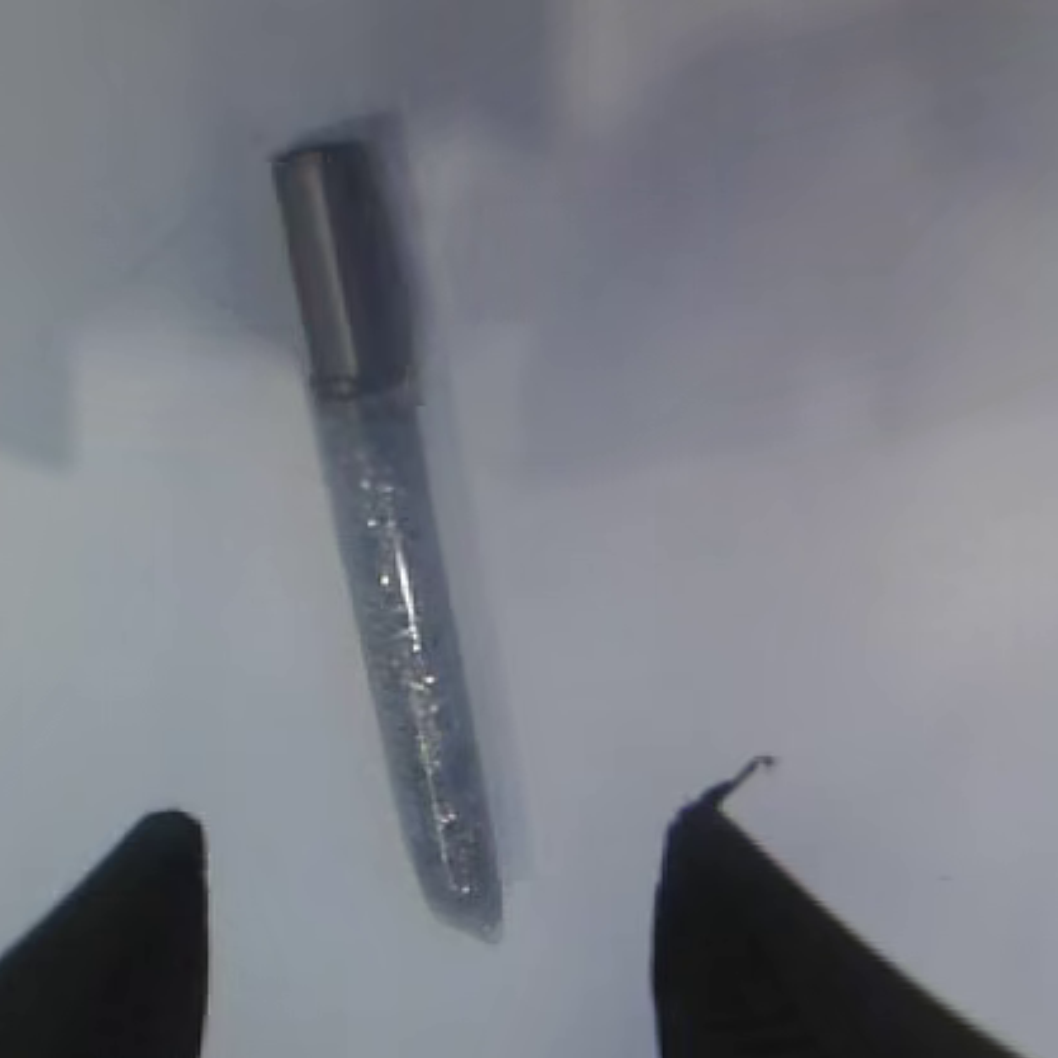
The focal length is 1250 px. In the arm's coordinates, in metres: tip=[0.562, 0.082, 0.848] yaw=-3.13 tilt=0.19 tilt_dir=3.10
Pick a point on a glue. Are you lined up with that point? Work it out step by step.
Glue: pixel (397, 635)
Where the gripper would land: (333, 585)
Gap right in the image ≈ 0.008 m
Gap up in the image ≈ -0.004 m
Image right, in the arm's axes = (cos(yaw), sin(yaw)) = (cos(-3.13), sin(-3.13)) = (-1.000, -0.012)
Image up, in the arm's axes = (-sin(yaw), cos(yaw)) = (0.012, -1.000)
Move = gap right × image right + gap up × image up = 0.008 × (-1.000, -0.012) + (-0.004) × (0.012, -1.000) = (-0.008, 0.004) m
Target = tip + move = (0.562, 0.082) + (-0.008, 0.004) = (0.554, 0.086) m
Length of the move = √((-0.008)² + 0.004²) = 0.009 m
Lined up (within 0.02 m)? 0.009 < 0.02, so yes
